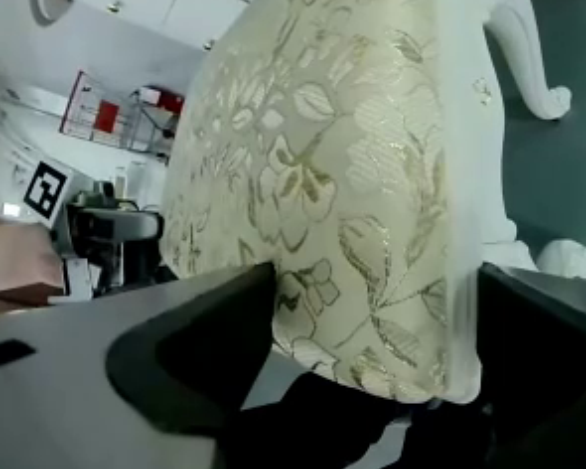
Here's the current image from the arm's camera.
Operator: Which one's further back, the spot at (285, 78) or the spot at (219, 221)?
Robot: spot at (219, 221)
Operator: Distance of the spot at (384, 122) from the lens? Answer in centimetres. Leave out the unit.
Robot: 8.2
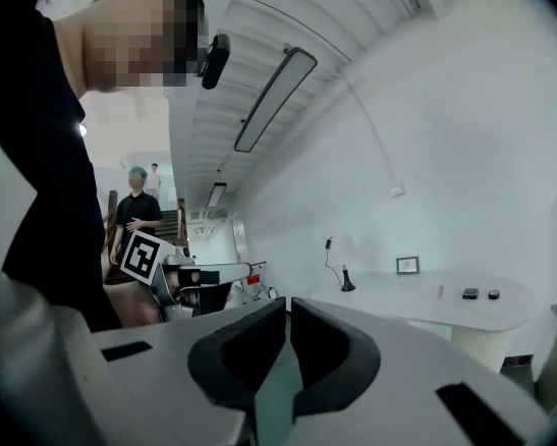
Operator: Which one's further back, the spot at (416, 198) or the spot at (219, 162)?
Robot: spot at (219, 162)
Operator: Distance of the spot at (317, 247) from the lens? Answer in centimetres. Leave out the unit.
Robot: 155.7
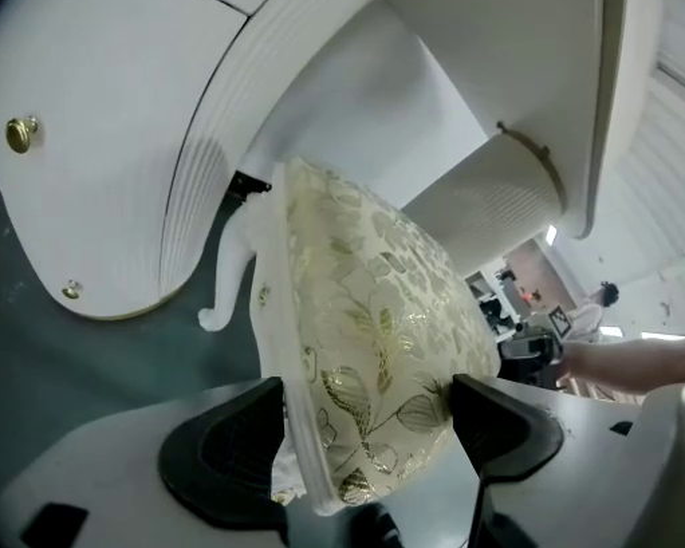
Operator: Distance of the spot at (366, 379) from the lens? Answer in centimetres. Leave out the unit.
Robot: 8.9
